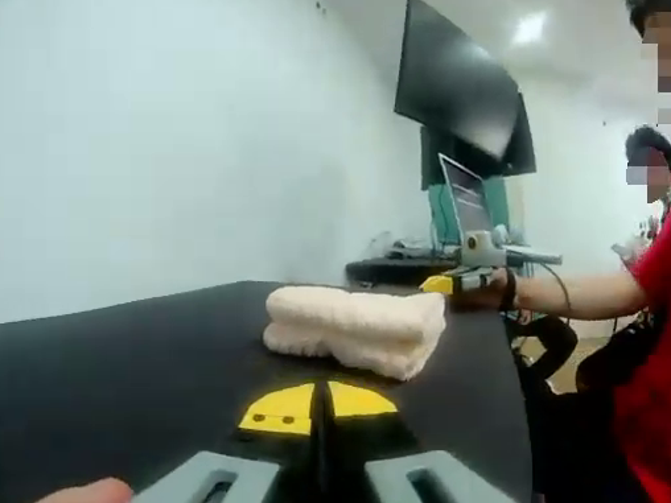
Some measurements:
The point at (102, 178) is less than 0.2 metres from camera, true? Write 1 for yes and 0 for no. 0
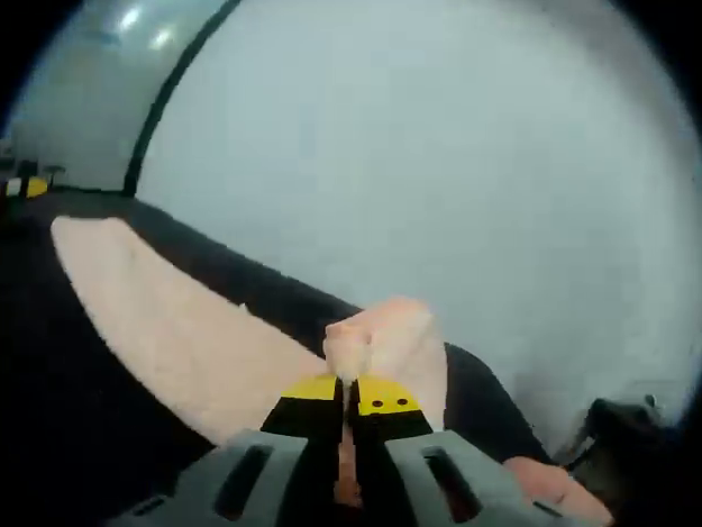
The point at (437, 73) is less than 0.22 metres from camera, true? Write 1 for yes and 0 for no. 0
